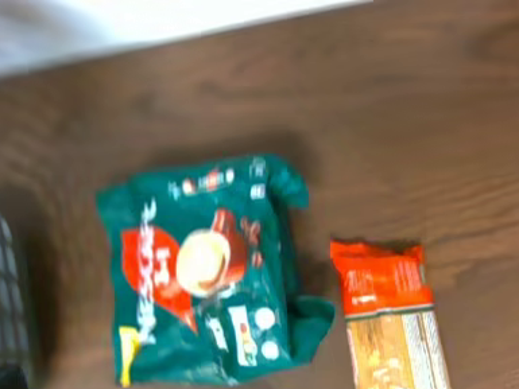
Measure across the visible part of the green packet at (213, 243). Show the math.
Actual size ≈ 19.1 cm
Opposite edges: (205, 165), (229, 384)
Size in pixels = √((229 − 205)² + (384 − 165)²) = 220 px
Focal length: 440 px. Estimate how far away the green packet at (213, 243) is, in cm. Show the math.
Distance from the camera = focal length × actual size / size in pixels = 440 × 19.1 / 220 = 38.2 cm
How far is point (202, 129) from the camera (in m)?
0.49
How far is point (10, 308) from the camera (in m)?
0.39
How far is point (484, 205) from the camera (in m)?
0.46
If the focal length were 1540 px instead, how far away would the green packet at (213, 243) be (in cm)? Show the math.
Distance from the camera = focal length × actual size / size in pixels = 1540 × 19.1 / 220 = 133.7 cm
